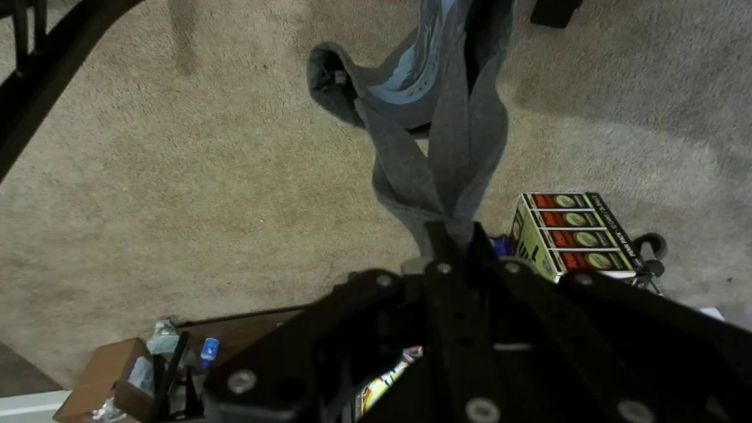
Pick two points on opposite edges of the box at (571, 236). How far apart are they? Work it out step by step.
True size ≈ 29.9 cm
Edge pixels: (511, 237), (627, 236)
Apparent size = √((627 − 511)² + (237 − 236)²) = 116 px
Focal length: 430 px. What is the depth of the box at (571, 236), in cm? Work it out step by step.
Distance from the camera = focal length × true size / apparent size = 430 × 29.9 / 116 = 110.8 cm
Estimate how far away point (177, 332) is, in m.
1.60
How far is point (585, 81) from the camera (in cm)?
102.6
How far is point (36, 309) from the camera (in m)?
1.56
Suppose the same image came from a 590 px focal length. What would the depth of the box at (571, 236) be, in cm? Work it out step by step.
Distance from the camera = focal length × true size / apparent size = 590 × 29.9 / 116 = 152.1 cm
